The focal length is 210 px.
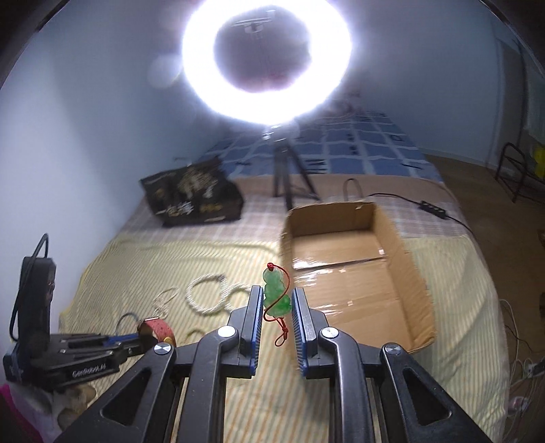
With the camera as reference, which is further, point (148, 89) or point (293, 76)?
point (148, 89)

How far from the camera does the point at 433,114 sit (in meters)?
1.06

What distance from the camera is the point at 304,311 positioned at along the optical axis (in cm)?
9.2

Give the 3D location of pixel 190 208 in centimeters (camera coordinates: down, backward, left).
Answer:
(-6.5, -46.0, 19.6)

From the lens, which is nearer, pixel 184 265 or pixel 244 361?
pixel 244 361

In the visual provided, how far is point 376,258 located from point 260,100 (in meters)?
0.33

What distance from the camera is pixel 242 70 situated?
0.880ft

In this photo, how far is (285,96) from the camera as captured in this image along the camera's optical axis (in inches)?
11.48

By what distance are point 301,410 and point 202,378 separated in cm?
22.2

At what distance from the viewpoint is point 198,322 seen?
29.9cm

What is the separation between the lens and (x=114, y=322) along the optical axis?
30.7 cm

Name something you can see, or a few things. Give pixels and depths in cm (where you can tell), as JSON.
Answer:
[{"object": "green jade pendant", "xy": [277, 295]}, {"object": "open cardboard box", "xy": [354, 272], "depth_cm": 31.4}, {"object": "bright ring light", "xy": [266, 57]}]

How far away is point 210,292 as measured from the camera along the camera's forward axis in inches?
13.33

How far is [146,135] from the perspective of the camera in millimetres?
611

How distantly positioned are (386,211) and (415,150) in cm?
51.7

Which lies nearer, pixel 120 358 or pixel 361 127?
pixel 120 358

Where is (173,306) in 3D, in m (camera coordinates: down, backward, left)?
(0.124, -0.326, 0.178)

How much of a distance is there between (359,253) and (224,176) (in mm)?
296
